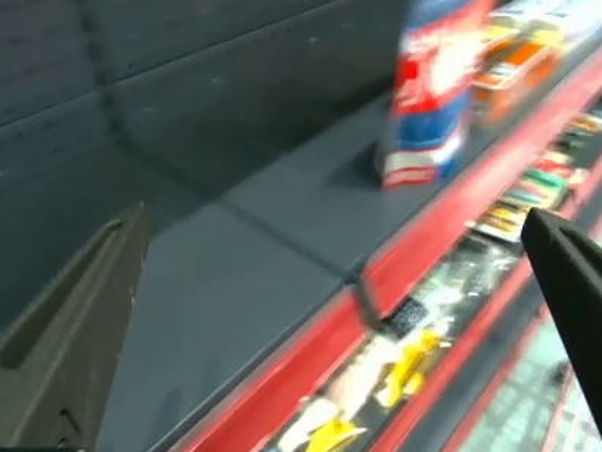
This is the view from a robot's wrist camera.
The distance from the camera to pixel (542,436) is 1.19 meters.
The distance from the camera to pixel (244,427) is 0.29 meters.
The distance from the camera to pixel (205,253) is 0.37 meters.
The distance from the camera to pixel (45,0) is 0.43 meters.
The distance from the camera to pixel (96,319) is 0.10 meters.
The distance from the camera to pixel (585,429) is 1.18 meters.
